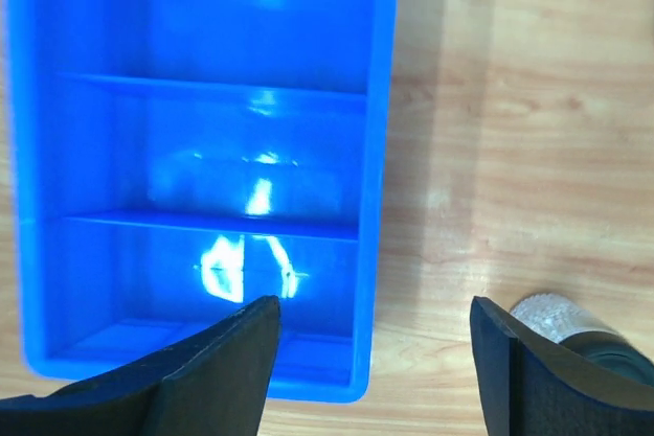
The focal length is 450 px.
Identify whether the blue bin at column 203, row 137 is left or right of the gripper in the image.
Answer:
Left.
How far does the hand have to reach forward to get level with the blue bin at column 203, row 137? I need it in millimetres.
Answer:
182 mm.
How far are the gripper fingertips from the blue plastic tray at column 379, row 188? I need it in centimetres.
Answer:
10.4 cm.
